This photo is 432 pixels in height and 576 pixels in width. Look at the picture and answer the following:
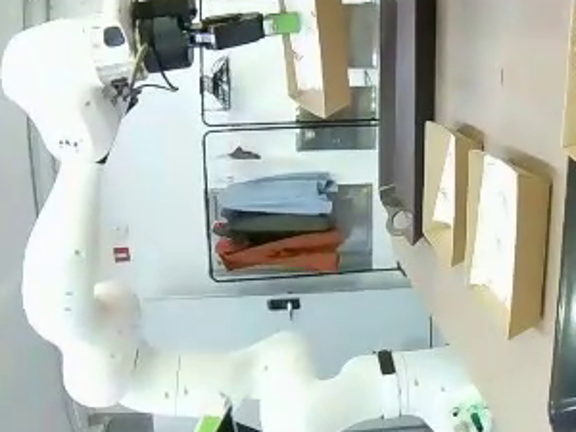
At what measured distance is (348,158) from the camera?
4.480 m

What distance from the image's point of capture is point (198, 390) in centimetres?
111.9

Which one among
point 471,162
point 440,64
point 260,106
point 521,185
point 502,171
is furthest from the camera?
point 260,106

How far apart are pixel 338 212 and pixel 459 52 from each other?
12.435 ft

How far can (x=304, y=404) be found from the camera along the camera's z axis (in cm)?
109.2

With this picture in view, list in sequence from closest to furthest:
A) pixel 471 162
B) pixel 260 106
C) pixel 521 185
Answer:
pixel 521 185 < pixel 471 162 < pixel 260 106

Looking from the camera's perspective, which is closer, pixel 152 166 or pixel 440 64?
pixel 440 64

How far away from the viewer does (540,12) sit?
20.31 inches

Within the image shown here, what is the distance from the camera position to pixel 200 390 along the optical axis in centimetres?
111.9

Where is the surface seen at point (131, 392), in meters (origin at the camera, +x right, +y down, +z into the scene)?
(-0.263, 0.284, 1.104)

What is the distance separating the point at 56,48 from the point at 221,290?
393.4 centimetres

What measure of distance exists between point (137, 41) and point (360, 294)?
156.91 inches

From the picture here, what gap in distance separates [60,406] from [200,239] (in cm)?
146.8

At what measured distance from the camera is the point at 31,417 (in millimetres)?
3867

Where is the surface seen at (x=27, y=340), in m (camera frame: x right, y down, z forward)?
(-1.571, 0.720, 3.937)

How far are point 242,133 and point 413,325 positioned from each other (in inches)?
67.53

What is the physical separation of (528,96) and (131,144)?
4088 mm

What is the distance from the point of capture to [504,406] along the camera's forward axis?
2.092 ft

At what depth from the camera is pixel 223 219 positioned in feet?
14.941

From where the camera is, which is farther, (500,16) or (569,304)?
(500,16)

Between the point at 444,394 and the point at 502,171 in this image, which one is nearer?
the point at 502,171

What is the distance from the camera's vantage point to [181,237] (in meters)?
4.557

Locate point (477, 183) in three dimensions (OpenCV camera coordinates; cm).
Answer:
(17.7, -3.1, 63.8)
